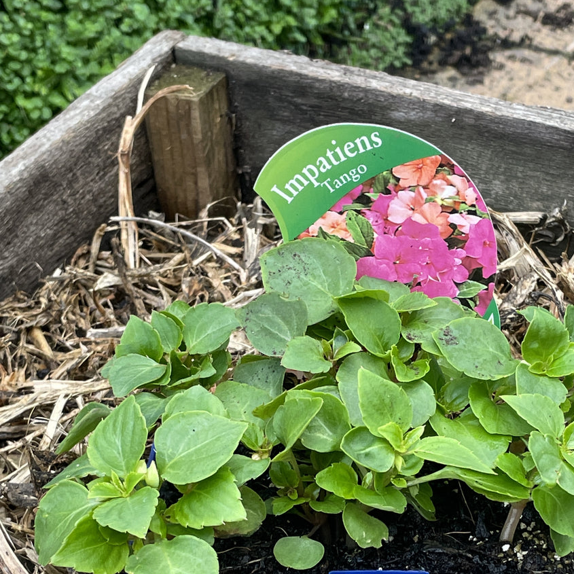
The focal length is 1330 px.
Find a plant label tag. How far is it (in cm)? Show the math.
Pixel: (387, 208)
Edges: (278, 150), (496, 267)
Size in pixels = sqrt((496 - 278)^2 + (267 - 150)^2) = 247 px
True size ≈ 7.5 cm
Depth = focal length * true size / size in pixels = 1330 * 7.5 / 247 = 40.4 cm
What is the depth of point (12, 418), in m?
0.430
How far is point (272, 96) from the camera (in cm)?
48.7
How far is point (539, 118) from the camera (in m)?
0.454
